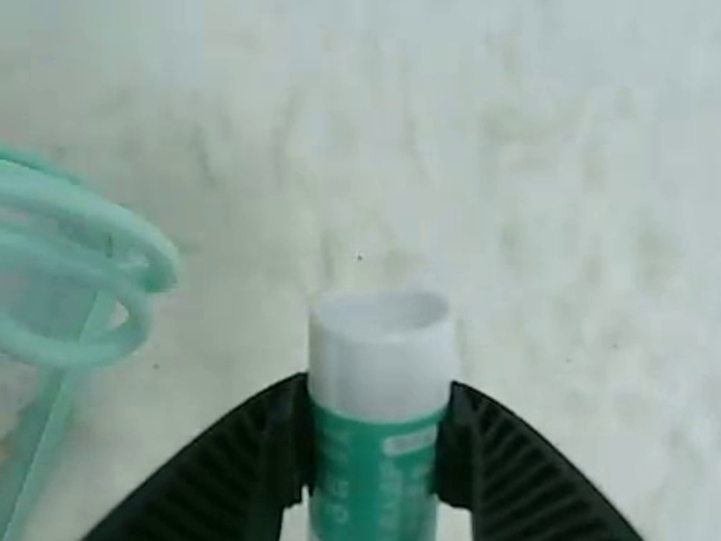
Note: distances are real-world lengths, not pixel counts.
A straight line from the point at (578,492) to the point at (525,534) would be 1.1 centimeters long.
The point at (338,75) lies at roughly 24.2 centimeters from the camera.
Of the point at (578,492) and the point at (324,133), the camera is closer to the point at (578,492).
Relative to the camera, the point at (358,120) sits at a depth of 24.0 centimeters.
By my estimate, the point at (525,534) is 9.8 centimeters from the camera.
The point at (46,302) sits 24.9 centimeters from the camera.
